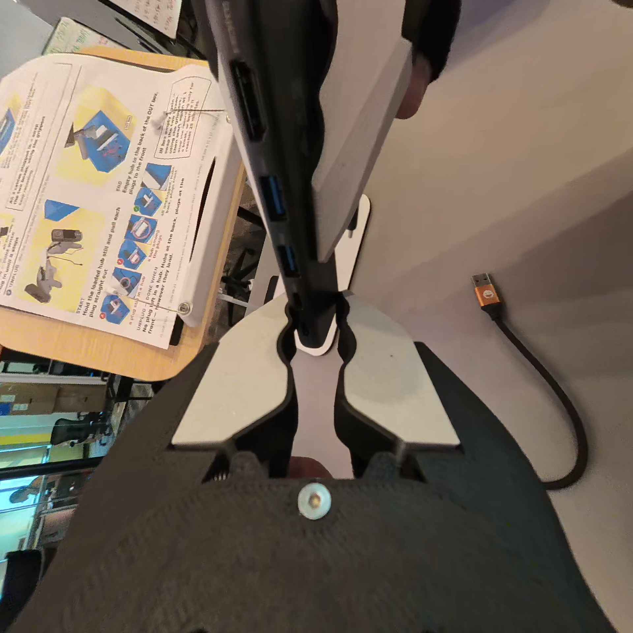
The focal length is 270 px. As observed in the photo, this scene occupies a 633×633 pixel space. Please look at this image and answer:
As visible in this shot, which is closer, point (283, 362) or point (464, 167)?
point (283, 362)

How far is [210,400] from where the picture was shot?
0.072 meters

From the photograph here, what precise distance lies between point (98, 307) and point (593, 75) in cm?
46.8

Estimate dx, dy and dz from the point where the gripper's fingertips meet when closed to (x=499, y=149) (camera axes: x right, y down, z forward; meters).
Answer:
(0.166, -0.141, 0.098)

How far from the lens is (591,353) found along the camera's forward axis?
173mm

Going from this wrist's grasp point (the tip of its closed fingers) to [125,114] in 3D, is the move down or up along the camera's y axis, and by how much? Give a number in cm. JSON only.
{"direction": "up", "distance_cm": 20.4}

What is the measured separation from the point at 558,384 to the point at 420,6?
21.5 centimetres

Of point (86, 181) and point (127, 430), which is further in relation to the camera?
point (86, 181)

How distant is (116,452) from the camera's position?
6.0 centimetres

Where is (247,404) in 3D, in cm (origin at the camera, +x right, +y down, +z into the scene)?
(-1.9, 2.4, 7.1)

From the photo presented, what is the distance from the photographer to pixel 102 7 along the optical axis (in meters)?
4.762

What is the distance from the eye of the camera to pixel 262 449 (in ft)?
0.228

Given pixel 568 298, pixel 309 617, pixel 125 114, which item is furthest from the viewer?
pixel 125 114

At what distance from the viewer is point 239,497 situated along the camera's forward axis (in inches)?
1.94

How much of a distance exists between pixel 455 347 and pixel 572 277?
93mm

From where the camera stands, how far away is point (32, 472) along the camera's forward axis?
3.774 ft

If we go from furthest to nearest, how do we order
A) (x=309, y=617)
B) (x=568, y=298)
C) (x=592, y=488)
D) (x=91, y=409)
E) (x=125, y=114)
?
(x=91, y=409) → (x=125, y=114) → (x=568, y=298) → (x=592, y=488) → (x=309, y=617)

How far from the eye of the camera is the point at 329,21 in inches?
3.04

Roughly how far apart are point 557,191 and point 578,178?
0.041 feet

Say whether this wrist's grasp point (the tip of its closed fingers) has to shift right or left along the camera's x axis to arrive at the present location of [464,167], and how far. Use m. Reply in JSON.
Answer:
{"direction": "right", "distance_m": 0.145}

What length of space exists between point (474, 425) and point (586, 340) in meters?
0.179

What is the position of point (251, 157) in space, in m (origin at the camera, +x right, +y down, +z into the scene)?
(-0.017, -0.042, 0.071)

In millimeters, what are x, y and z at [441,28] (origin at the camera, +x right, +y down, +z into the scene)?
(40, -92, 85)

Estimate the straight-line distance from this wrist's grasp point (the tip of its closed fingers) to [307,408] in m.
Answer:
0.251

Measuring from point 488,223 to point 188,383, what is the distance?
268 millimetres

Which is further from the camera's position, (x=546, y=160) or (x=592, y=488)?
(x=546, y=160)

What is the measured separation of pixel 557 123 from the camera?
0.213 meters
